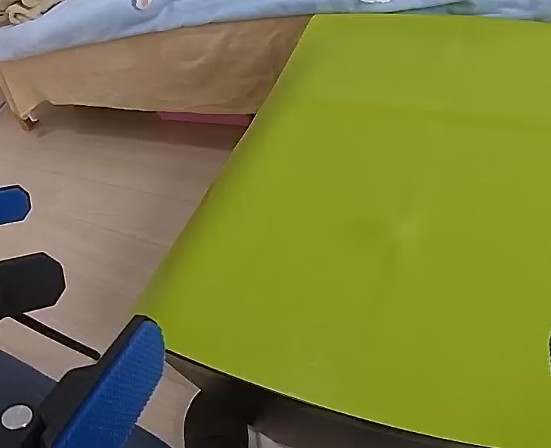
[request] Is the spot at pixel (x=341, y=402) nearer to the point the photo was taken from than the spot at pixel (x=327, y=105)? Return a boolean.
[reply] True
[request] Which of the spot at pixel (x=119, y=77) or the spot at pixel (x=228, y=215) is the shorter distance from the camera?
[reply] spot at pixel (x=228, y=215)
[request] Where along the depth axis is the spot at pixel (x=340, y=412), counting from the camera in inches?
[reply] 12.7
[request] What's the depth of the spot at pixel (x=201, y=383) in this frame in inches?
[reply] 18.5
[request] Depth reading at the spot at pixel (x=91, y=129) in inches?
[reply] 59.0
